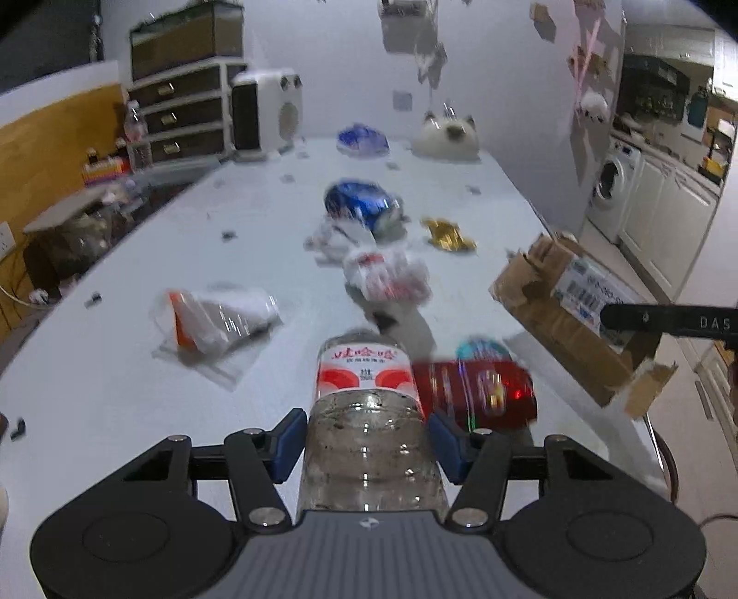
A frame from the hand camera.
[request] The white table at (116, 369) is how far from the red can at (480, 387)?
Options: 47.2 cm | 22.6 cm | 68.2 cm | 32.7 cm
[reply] 32.7 cm
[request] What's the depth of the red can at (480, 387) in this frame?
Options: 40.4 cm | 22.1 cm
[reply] 22.1 cm
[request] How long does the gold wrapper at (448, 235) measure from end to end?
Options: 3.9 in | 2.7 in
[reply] 2.7 in
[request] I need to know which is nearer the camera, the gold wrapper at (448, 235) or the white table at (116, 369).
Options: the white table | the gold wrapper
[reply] the white table
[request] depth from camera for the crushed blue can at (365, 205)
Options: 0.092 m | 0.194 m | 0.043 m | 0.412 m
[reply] 0.412 m
